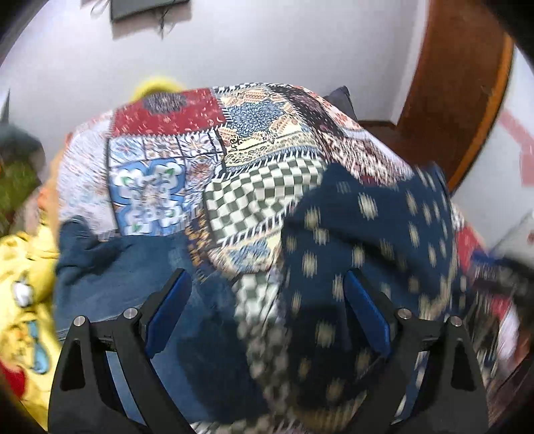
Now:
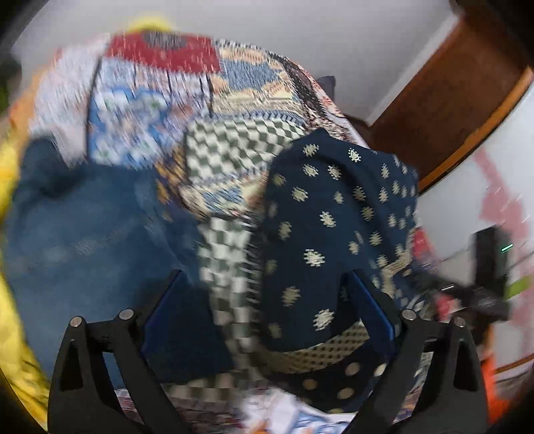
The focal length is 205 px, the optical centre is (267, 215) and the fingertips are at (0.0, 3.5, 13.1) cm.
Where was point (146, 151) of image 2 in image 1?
[172, 216]
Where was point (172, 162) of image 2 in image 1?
[196, 224]
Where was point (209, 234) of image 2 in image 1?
[240, 292]
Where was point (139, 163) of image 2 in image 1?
[168, 228]
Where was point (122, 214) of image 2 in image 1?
[160, 279]
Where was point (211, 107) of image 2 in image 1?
[224, 162]
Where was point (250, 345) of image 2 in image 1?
[286, 392]
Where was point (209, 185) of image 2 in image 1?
[235, 243]
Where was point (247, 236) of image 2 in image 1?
[276, 287]
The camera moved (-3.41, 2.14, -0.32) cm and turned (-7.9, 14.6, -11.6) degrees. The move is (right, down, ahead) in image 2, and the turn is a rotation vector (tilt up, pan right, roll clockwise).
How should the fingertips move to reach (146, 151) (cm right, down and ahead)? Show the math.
Same point in image 1: (172, 216)
Lens distortion: too large to triangulate
Depth ≈ 24.9 cm
Right of the camera ≈ -17.5 cm
Down from the camera ≈ -9.3 cm
Offset = (right, down, depth) - fingertips = (-17.5, -9.3, 24.9) - (0.0, 3.5, 13.1) = (-17.5, -12.8, 11.8) cm
Would the fingertips close on that exact spot? no
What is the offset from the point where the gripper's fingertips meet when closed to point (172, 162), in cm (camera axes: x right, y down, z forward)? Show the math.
Same point in image 1: (196, 224)
Lens distortion: too large to triangulate
Depth ≈ 23.5 cm
Right of the camera ≈ -12.1 cm
Down from the camera ≈ -6.8 cm
Offset = (right, down, depth) - fingertips = (-12.1, -6.8, 23.5) - (0.0, 3.5, 13.1) = (-12.1, -10.3, 10.4) cm
Would the fingertips close on that exact spot? no
